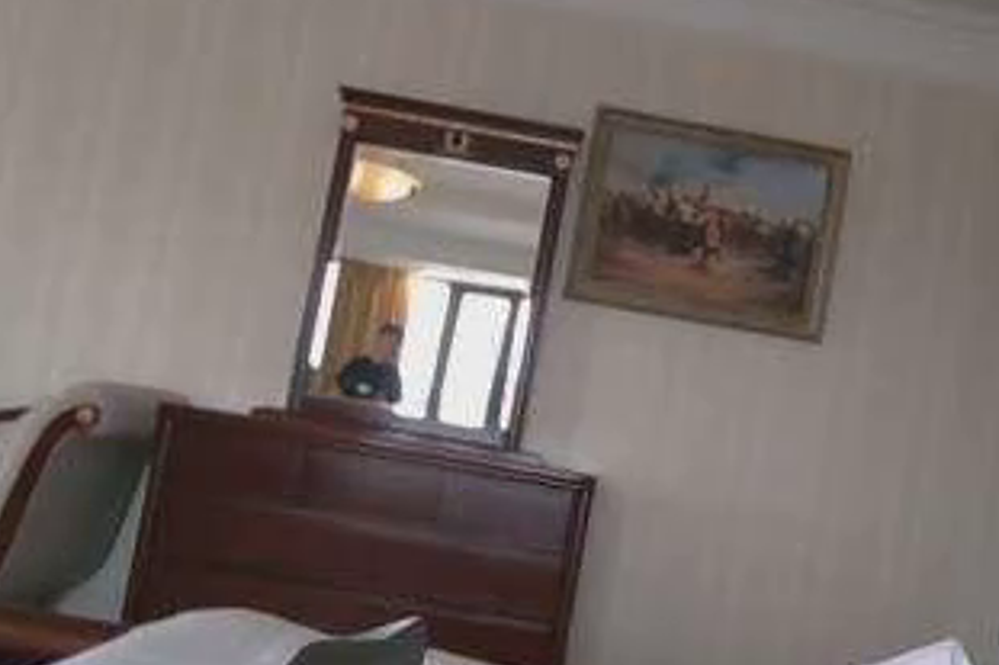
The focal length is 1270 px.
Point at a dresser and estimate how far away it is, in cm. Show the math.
Position in the image: (326, 522)
Edges: (146, 502), (579, 562)
Size in pixels = sqrt((579 - 146)^2 + (562 - 502)^2) = 437 px
Real size ≈ 115.1 cm
Depth = focal length * real size / size in pixels = 1270 * 115.1 / 437 = 334.5 cm
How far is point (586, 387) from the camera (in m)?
3.895
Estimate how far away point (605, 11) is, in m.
3.984
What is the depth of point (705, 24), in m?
4.001
